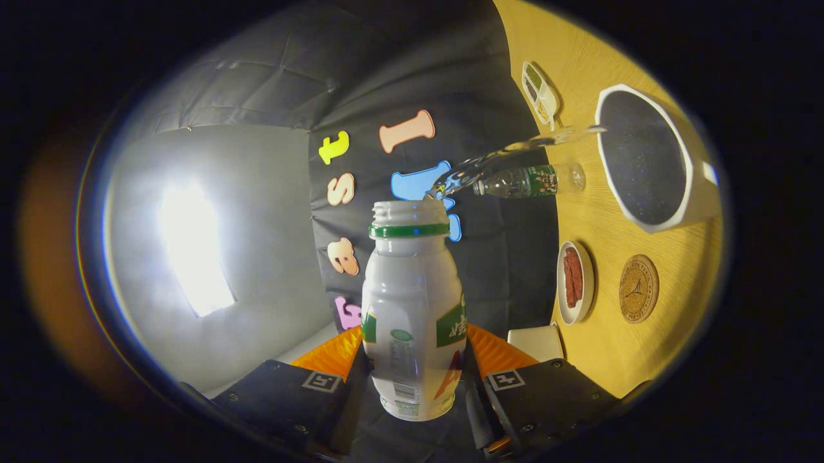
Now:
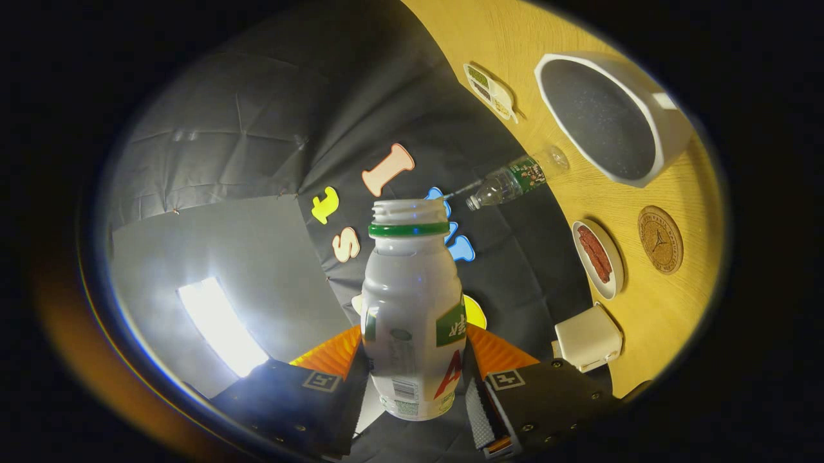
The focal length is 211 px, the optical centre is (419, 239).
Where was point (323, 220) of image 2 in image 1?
[327, 160]
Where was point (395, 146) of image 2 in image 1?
[422, 112]
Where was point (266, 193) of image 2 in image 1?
[279, 125]
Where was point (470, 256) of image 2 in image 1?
[456, 236]
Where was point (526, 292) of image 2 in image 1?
[493, 287]
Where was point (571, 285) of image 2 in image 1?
[538, 298]
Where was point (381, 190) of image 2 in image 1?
[393, 147]
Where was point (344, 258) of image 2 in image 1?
[334, 202]
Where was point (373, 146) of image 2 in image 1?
[400, 106]
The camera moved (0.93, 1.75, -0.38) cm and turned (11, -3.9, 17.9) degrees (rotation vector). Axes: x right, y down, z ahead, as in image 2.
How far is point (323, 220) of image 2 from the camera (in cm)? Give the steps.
Same point in image 1: (327, 160)
Lens distortion: too large to triangulate
Depth by eye ~ 121.9 cm
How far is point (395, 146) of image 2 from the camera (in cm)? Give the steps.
Same point in image 1: (422, 112)
Lens distortion: too large to triangulate
Depth by eye ~ 90.3 cm
